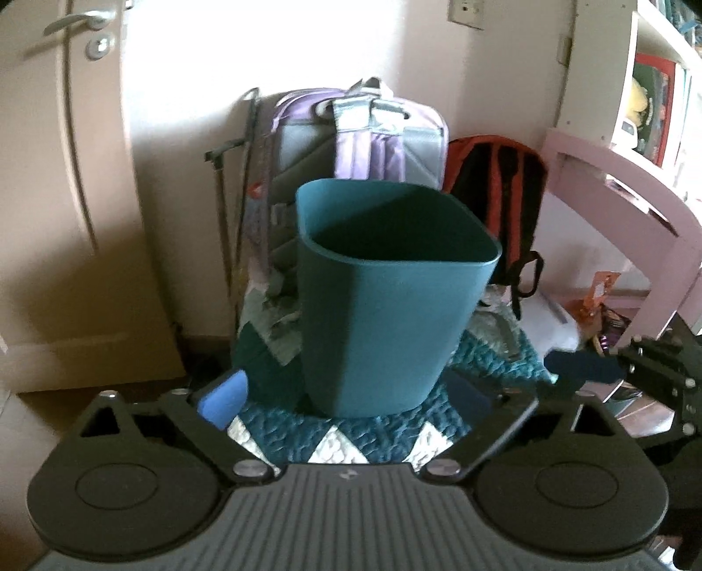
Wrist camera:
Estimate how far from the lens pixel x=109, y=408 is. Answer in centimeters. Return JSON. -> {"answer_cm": 7.0}
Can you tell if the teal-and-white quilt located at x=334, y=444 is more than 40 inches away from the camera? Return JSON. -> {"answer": false}
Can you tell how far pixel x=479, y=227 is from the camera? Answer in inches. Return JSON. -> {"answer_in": 14.7}
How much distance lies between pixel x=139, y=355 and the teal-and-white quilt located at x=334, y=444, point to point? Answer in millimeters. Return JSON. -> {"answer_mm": 691}
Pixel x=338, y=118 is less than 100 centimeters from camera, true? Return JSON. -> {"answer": true}
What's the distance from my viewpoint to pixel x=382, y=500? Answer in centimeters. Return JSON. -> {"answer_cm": 5.0}
